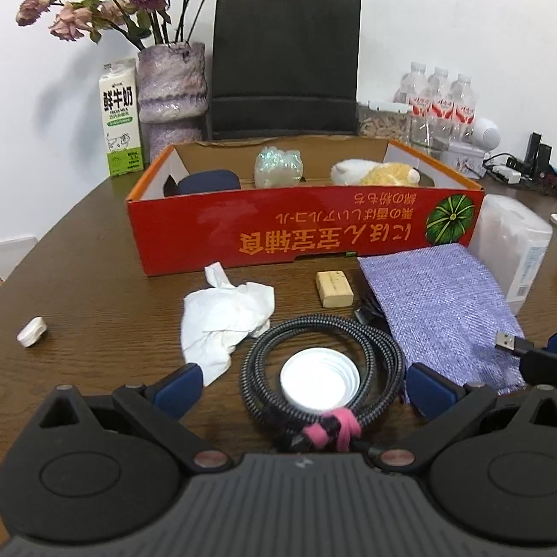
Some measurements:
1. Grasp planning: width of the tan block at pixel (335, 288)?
2.5 cm
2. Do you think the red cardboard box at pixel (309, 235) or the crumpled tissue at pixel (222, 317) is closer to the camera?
The crumpled tissue
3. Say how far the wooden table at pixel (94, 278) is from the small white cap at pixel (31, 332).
8.9 cm
